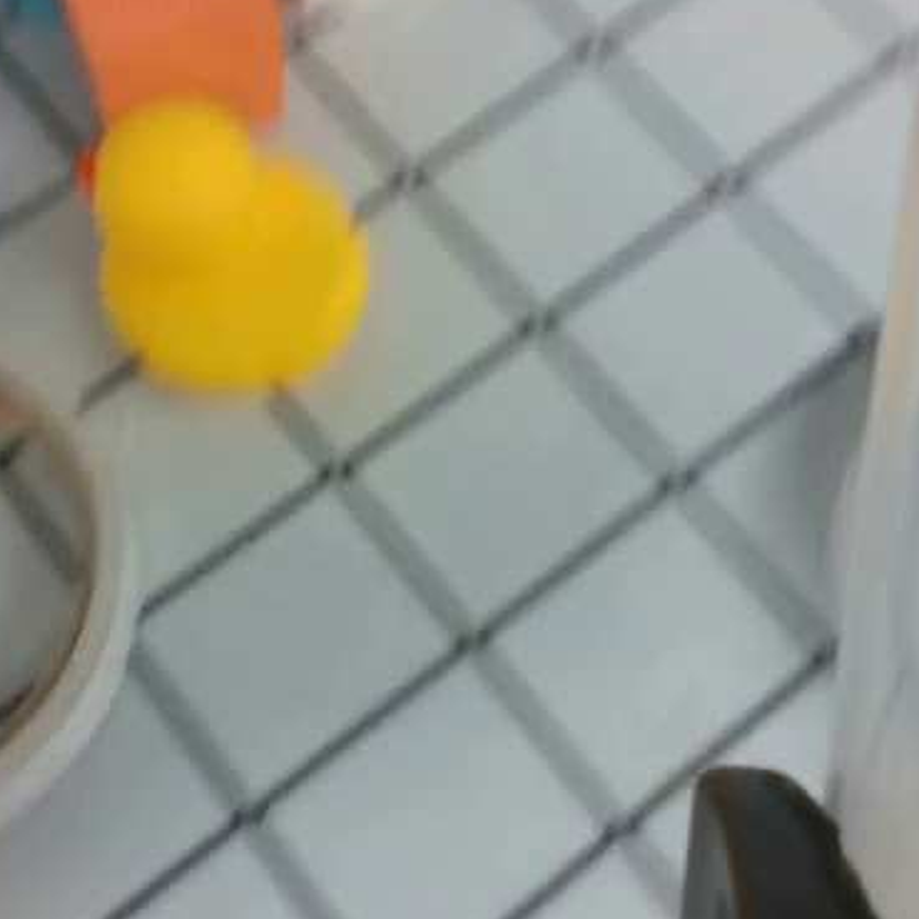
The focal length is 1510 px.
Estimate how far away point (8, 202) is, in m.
0.294
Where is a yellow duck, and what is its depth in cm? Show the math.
Location: (232, 252)
Opposite edges: (218, 106), (245, 389)
Size in pixels = √((245 − 218)² + (389 − 106)²) = 284 px
True size ≈ 4.8 cm
Distance from the camera = focal length × true size / size in pixels = 1510 × 4.8 / 284 = 25.5 cm
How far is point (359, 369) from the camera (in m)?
0.280
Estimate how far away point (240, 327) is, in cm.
26.2
